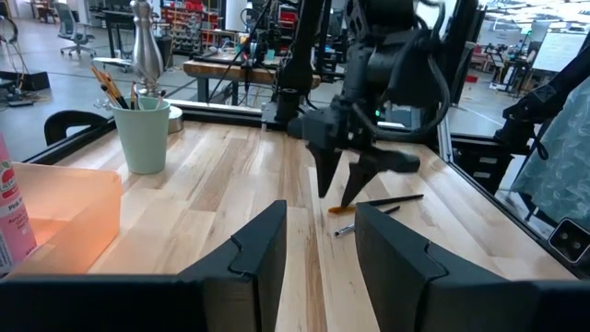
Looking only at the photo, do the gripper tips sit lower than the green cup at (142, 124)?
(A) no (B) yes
(B)
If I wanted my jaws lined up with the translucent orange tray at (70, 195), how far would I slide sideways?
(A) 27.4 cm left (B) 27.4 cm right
(A)
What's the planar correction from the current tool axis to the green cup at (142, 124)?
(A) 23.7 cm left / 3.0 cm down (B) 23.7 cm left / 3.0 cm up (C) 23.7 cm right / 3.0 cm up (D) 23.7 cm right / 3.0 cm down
(A)
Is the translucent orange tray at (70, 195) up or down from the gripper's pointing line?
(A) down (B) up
(A)
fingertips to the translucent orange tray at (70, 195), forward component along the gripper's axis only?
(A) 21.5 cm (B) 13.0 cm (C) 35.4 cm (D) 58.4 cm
(A)
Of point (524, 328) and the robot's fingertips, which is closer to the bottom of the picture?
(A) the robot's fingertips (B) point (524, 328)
(B)
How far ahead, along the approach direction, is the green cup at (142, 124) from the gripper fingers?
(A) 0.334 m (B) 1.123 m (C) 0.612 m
(A)
